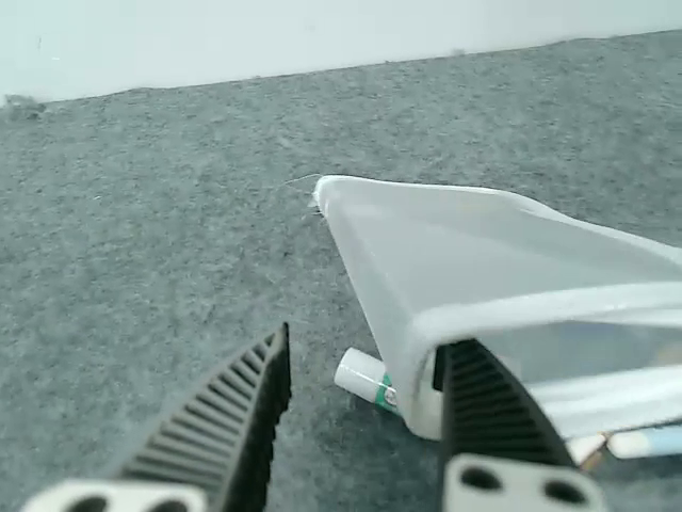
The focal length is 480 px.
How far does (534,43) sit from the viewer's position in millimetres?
386

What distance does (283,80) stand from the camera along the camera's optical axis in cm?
36.7

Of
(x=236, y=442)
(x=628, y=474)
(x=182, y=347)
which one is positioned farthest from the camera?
(x=182, y=347)

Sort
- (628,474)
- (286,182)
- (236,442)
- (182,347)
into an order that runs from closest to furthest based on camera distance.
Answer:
(236,442) → (628,474) → (182,347) → (286,182)

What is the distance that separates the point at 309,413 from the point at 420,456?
2.03 inches

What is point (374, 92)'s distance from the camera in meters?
0.350

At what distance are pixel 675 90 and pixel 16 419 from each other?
0.442 m

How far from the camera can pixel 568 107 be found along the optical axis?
326mm

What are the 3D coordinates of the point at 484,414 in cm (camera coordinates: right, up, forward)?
(2.6, -2.8, 8.8)

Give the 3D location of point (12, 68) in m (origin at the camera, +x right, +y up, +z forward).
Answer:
(-0.284, 0.165, 0.415)

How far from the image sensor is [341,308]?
24.7 cm

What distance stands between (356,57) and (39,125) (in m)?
0.248

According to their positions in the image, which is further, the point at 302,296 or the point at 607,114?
the point at 607,114

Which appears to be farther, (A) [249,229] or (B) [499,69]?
(B) [499,69]

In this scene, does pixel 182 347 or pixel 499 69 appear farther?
pixel 499 69

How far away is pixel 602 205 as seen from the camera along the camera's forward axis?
0.276 meters

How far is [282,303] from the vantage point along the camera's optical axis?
252 millimetres

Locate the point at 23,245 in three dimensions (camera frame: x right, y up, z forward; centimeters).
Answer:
(-19.1, 0.8, 29.2)

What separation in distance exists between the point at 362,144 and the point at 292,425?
0.187 metres

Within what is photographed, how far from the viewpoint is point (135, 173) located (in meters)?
0.323

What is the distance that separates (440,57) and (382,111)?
0.292ft

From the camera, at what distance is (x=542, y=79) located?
0.346 meters

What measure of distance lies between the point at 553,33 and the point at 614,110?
106 millimetres
